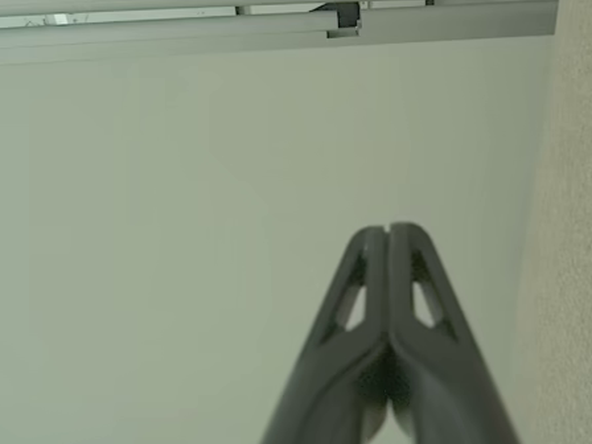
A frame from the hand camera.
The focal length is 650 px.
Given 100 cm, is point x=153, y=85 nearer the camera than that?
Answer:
Yes
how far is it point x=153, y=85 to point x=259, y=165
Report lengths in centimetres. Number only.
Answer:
15.4
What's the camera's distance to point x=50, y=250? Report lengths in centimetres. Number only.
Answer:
88.7
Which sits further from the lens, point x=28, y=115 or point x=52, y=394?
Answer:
point x=52, y=394
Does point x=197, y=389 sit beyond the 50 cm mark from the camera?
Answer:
Yes
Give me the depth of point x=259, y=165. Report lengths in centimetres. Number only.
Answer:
80.5
